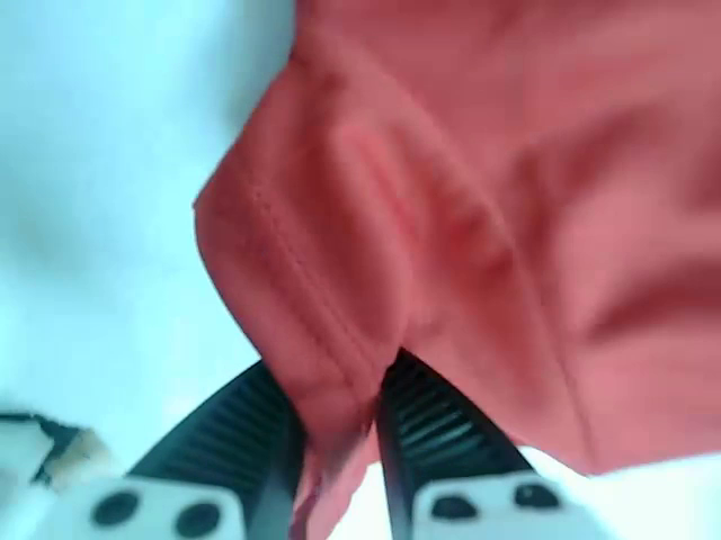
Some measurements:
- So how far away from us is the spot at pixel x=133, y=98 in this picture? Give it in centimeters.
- 11.2 centimeters
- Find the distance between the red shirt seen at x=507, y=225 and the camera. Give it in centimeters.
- 13.2 centimeters
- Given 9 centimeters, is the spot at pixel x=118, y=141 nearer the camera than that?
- no
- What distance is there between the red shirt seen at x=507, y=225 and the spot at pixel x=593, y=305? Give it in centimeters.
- 3.3 centimeters
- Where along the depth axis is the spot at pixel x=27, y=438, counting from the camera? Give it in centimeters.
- 14.9 centimeters
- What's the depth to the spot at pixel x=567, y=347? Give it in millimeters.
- 143 millimeters
